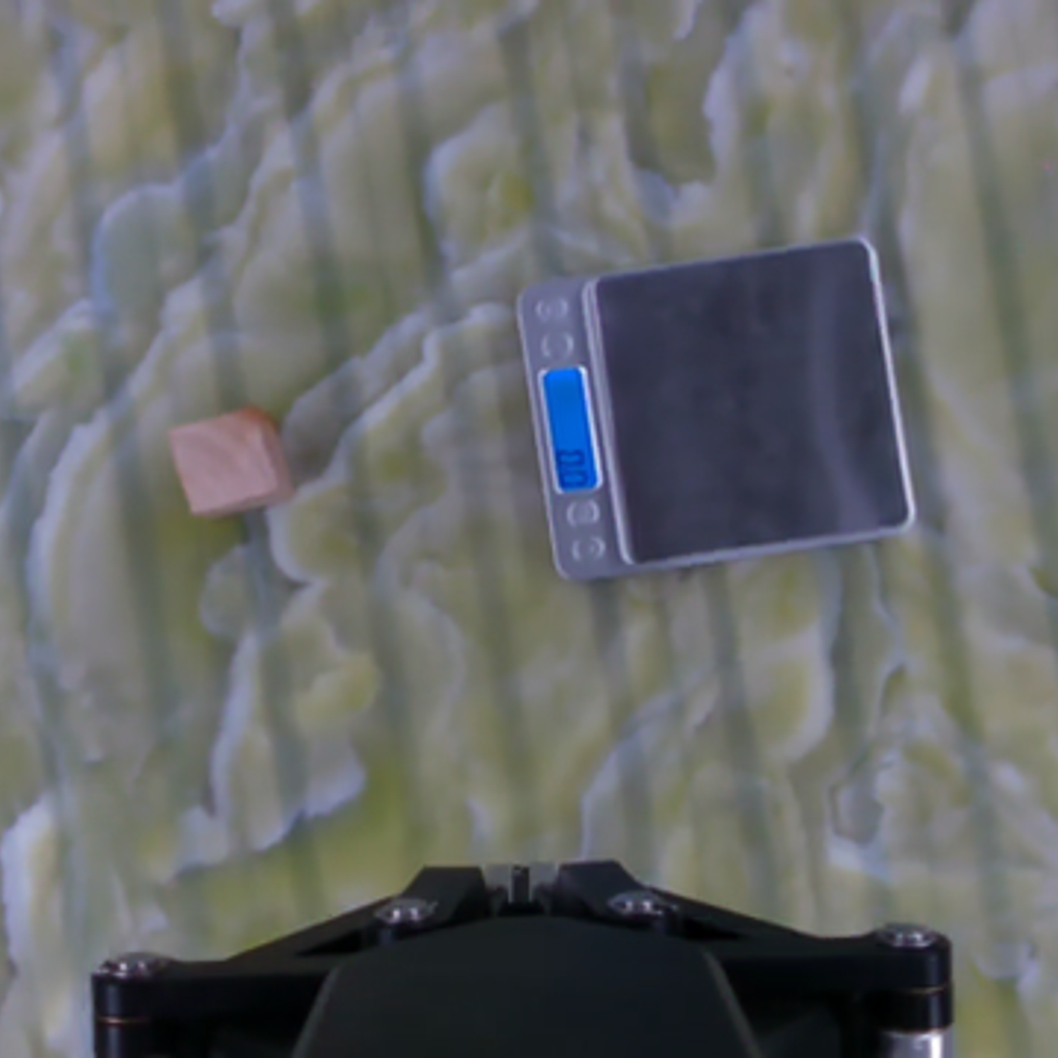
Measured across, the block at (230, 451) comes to 3.5 centimeters.
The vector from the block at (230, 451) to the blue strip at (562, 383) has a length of 11.7 centimeters.
